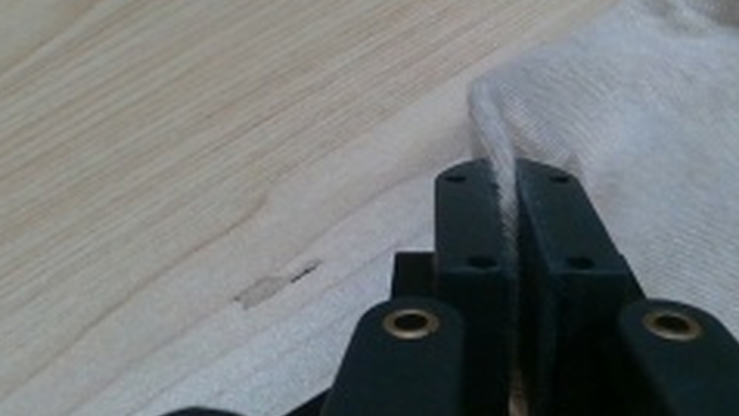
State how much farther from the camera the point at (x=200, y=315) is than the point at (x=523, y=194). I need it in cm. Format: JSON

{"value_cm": 4.7}

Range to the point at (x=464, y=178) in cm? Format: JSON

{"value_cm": 11.0}

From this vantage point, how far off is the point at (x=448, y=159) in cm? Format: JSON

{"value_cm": 15.4}

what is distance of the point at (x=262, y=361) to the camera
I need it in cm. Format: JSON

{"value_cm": 13.6}

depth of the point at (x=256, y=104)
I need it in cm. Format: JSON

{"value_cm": 17.0}

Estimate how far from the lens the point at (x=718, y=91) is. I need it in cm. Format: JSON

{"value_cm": 13.9}

